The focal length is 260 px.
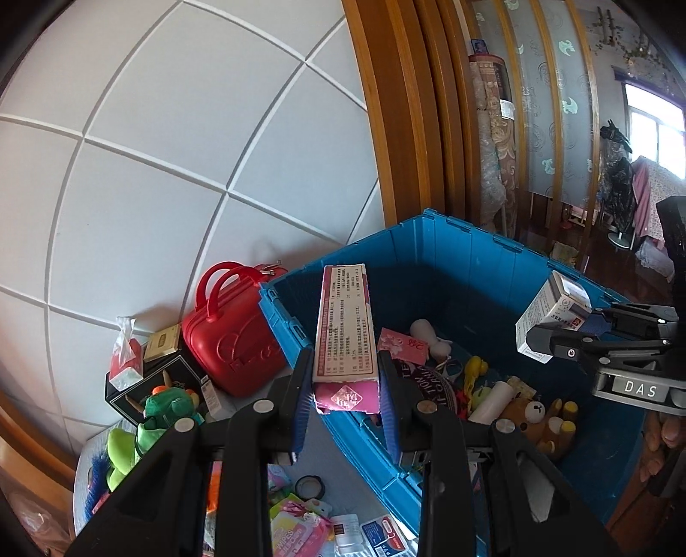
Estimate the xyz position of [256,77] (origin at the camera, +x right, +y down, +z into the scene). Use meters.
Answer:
(-0.215, -0.530, 0.469)

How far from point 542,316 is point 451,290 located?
1.483ft

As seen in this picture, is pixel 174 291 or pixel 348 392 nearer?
pixel 348 392

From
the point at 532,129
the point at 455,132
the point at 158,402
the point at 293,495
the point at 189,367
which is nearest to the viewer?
the point at 293,495

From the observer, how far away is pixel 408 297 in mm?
628

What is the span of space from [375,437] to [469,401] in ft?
1.10

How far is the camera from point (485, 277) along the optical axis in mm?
474

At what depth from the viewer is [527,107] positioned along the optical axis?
84.8 cm

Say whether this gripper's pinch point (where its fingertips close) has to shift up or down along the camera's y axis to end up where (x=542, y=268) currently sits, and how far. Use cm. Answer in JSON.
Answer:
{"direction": "up", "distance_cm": 7.1}

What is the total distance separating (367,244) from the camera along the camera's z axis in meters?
0.52

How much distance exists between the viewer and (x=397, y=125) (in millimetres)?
636

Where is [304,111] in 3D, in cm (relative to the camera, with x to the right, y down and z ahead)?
(-10.2, -48.1, 58.4)

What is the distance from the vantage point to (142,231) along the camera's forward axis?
18.70 inches

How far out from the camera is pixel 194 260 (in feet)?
1.93

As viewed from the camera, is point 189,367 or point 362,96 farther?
point 362,96

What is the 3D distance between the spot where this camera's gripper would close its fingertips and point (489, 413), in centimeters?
39.5

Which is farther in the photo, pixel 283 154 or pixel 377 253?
pixel 283 154

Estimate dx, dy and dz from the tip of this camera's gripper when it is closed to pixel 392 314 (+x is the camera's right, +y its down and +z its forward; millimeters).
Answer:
(118, 22, 485)

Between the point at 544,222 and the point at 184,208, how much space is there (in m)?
3.26

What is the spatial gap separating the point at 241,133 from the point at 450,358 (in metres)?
0.73

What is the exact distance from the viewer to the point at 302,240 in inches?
29.69

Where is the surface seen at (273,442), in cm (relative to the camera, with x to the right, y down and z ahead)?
(-2.0, 4.5, 6.7)

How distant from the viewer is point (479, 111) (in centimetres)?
81.7

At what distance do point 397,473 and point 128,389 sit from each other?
631 mm

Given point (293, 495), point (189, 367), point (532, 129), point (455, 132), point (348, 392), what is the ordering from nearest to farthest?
1. point (348, 392)
2. point (293, 495)
3. point (189, 367)
4. point (455, 132)
5. point (532, 129)

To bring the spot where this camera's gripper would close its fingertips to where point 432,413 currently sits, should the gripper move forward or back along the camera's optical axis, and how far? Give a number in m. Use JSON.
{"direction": "back", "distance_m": 0.056}

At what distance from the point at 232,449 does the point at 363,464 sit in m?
0.19
